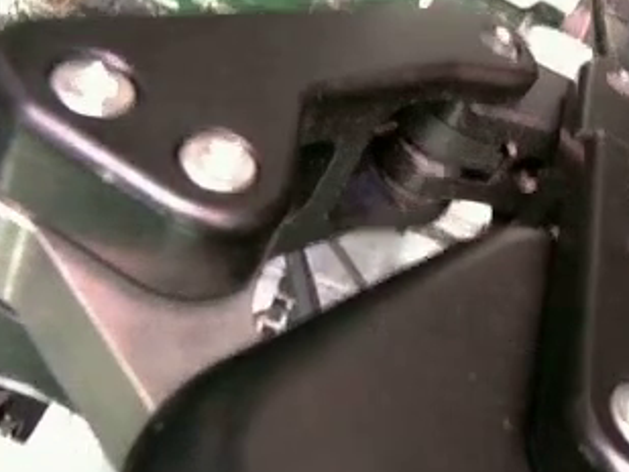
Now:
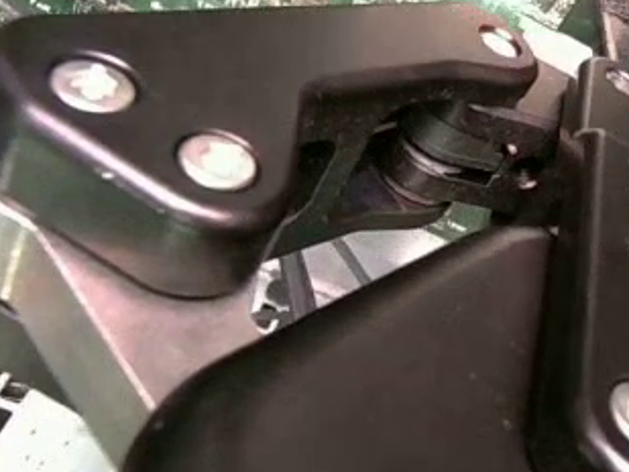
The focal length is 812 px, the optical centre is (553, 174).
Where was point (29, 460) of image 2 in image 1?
[68, 445]
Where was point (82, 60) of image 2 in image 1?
on the gripper
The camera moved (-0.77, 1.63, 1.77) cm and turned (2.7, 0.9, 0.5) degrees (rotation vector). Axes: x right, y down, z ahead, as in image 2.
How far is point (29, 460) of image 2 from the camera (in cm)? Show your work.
Match in image 1: (68, 445)
Lens distortion: too large to triangulate
Depth ≈ 20.0 cm
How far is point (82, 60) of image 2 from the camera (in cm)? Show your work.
Match in image 1: it moves with the camera, so can't triangulate
Depth ≈ 7.4 cm
